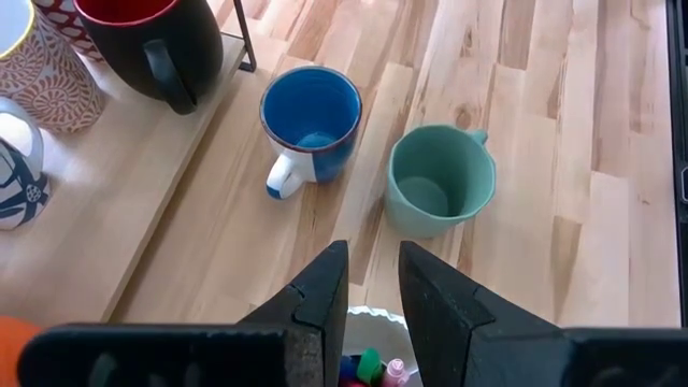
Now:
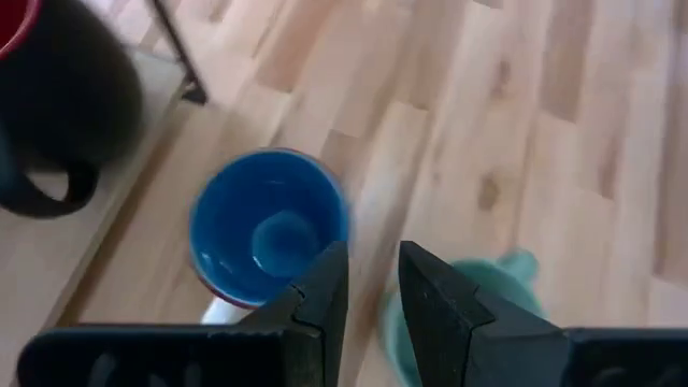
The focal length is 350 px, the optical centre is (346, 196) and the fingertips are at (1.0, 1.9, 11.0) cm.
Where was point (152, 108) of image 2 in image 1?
[224, 66]
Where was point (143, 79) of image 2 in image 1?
[223, 43]
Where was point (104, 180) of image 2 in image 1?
[199, 106]
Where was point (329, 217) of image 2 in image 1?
[350, 129]
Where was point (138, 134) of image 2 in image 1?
[216, 83]
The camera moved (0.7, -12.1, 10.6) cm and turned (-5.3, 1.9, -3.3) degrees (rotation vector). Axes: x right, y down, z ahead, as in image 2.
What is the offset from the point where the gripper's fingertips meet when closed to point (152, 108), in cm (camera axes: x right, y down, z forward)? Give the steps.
Match in image 1: (224, 66)
Lens distortion: small
Without the rotation = (224, 66) rotated by (5.3, -1.9, 3.3) degrees = (215, 18)
Shift in y = 18 - 108 = -90 px
Pixels from centre = 18 - 196 = -178 px
Depth = (focal length · move down - pixels from centre · move ahead) / shift = (350 · (-12.1) - (-178) · 10.6) / (-90) = (-4235 - (-1886.8)) / (-90) = -2348.2 / (-90) = 26.1 cm
Right of the camera ≈ -14.7 cm
Down from the camera ≈ -6.7 cm
Offset = (right, down, depth) - fingertips = (-14.7, -6.7, 26.1) - (1.0, 1.9, 11.0) = (-15.7, -8.6, 15.1) cm
Between the fingers? no
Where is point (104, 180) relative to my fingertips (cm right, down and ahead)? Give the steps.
Match in image 1: (199, 106)
Lens distortion: small
Without the rotation = (199, 106) rotated by (5.3, -1.9, 3.3) degrees = (187, 60)
Shift in y = 60 - 180 = -120 px
Pixels from centre = 60 - 196 = -136 px
Depth = (focal length · move down - pixels from centre · move ahead) / shift = (350 · (-12.1) - (-136) · 10.6) / (-120) = (-4235 - (-1441.6)) / (-120) = -2793.4 / (-120) = 23.3 cm
Right of the camera ≈ -16.3 cm
Down from the camera ≈ -1.1 cm
Offset = (right, down, depth) - fingertips = (-16.3, -1.1, 23.3) - (1.0, 1.9, 11.0) = (-17.3, -3.0, 12.3) cm
Between the fingers? no
